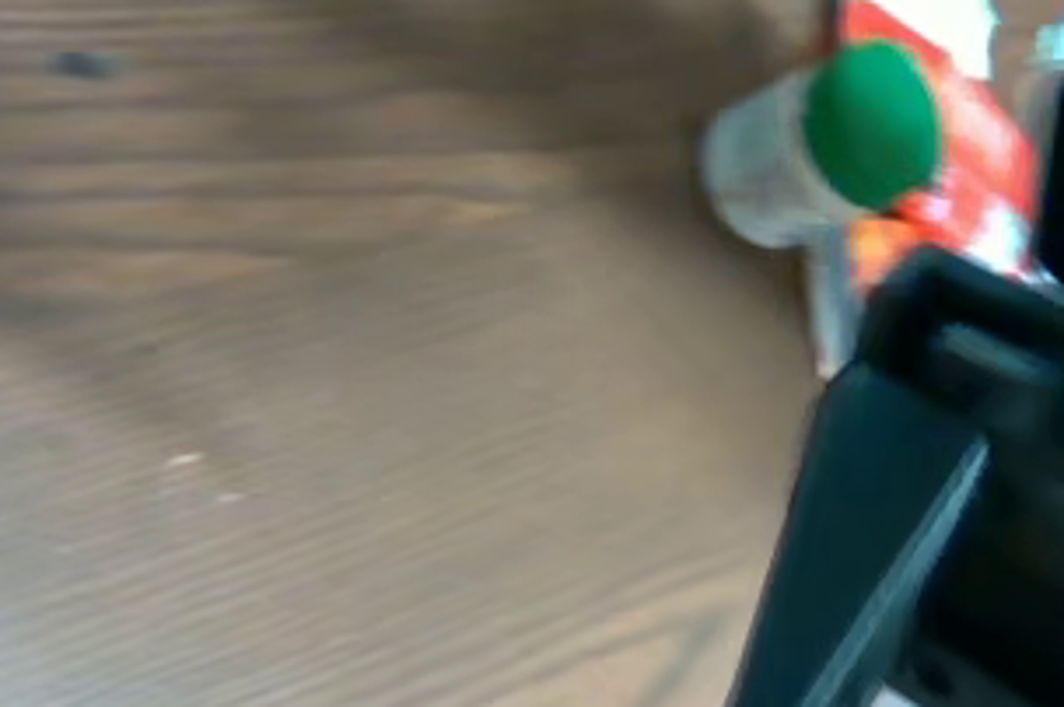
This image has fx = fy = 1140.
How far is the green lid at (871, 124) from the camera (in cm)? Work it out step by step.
True size ≈ 6.3 cm
Opposite edges: (837, 54), (907, 195)
Size in pixels = √((907 - 837)² + (195 - 54)²) = 157 px
Distance from the camera = focal length × true size / size in pixels = 1140 × 6.3 / 157 = 45.7 cm
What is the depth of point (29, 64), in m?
0.342
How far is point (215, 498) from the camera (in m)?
0.356
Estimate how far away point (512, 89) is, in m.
0.452
